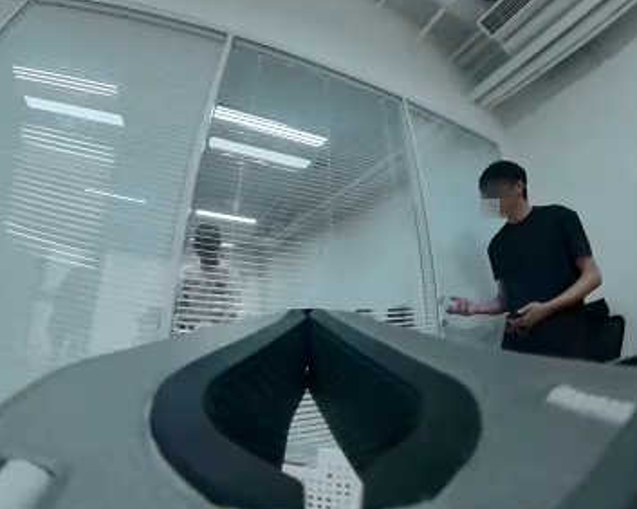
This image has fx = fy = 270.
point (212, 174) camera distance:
89.2 centimetres
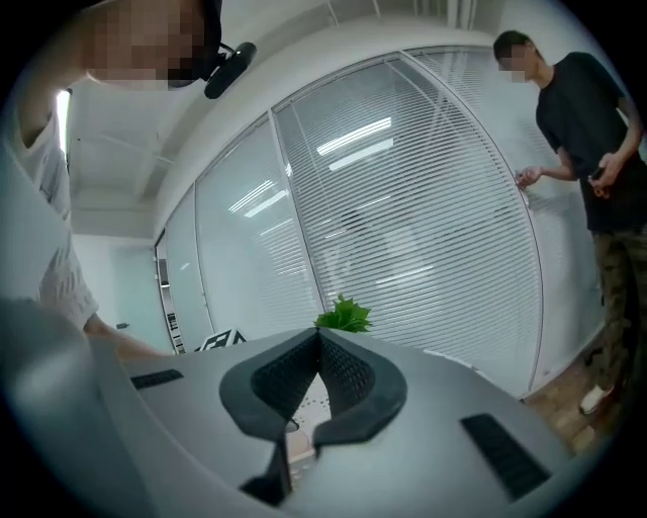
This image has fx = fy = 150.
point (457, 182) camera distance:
49.6 centimetres
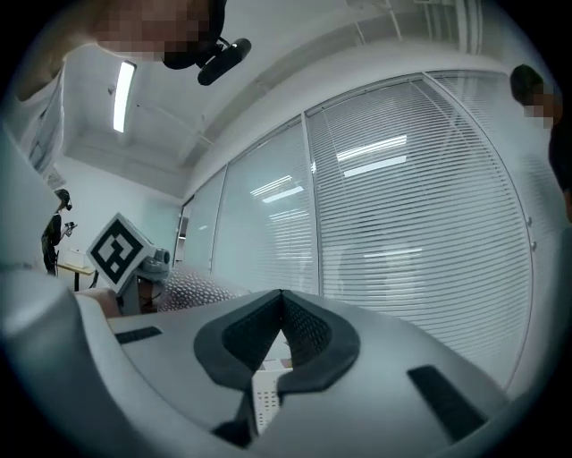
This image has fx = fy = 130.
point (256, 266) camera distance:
86.8 centimetres
